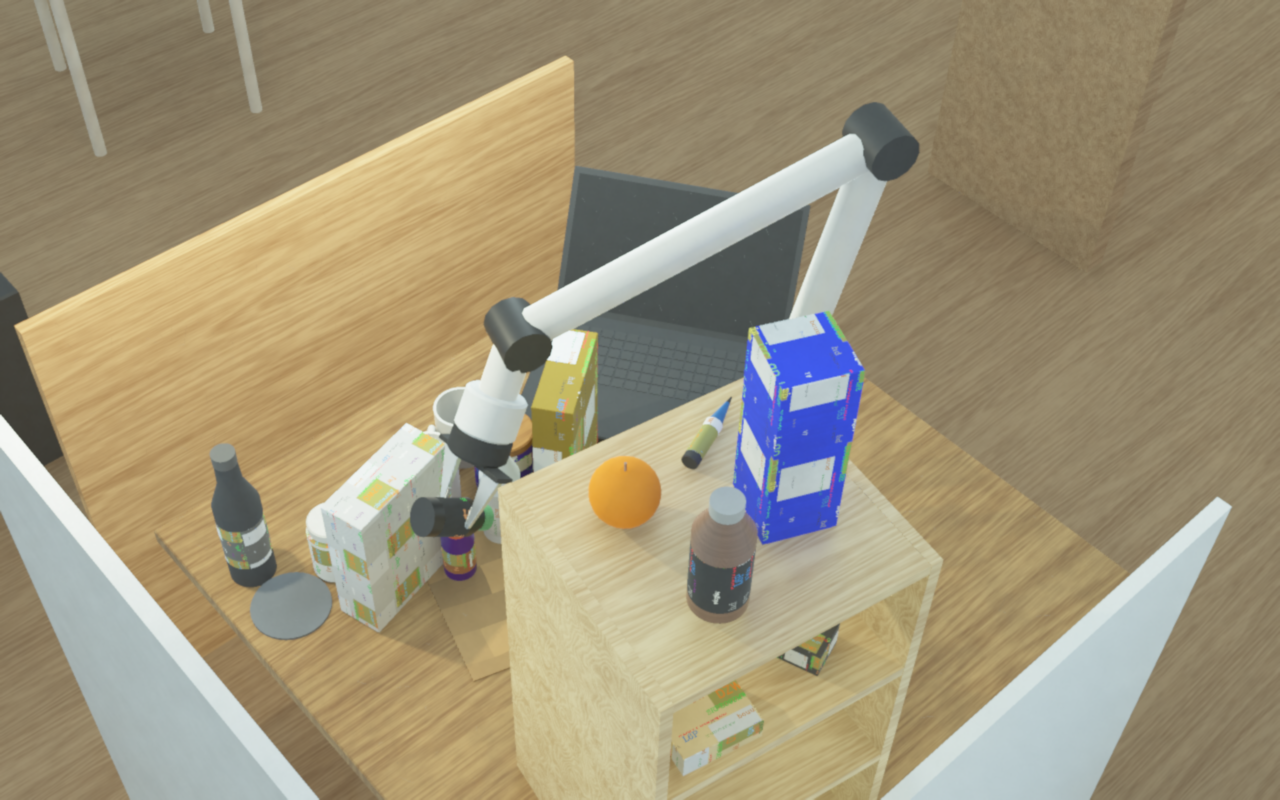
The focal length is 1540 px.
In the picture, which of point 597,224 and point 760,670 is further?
point 597,224

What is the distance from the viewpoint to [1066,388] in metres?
3.177

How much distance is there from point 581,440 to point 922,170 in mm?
1903

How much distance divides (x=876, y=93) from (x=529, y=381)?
194.4 cm

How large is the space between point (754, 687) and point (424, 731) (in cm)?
52.4

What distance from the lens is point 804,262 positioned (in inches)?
134.74

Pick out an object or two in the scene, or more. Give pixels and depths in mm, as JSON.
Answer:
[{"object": "box", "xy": [796, 425], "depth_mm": 1291}]

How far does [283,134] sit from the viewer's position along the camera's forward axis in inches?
145.28

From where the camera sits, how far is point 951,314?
3320 mm

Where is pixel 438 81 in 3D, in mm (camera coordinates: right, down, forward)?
(-504, -797, 3850)

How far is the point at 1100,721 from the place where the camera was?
2065mm

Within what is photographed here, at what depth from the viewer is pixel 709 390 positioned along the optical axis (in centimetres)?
222.2

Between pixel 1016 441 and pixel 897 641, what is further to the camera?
pixel 1016 441

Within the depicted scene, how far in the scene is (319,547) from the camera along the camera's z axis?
1.934m

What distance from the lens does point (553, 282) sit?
2.767 m

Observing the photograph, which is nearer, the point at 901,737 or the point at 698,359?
the point at 901,737

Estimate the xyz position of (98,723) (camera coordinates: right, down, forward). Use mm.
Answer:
(-769, 459, 2185)

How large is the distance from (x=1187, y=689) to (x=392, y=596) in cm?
150.1
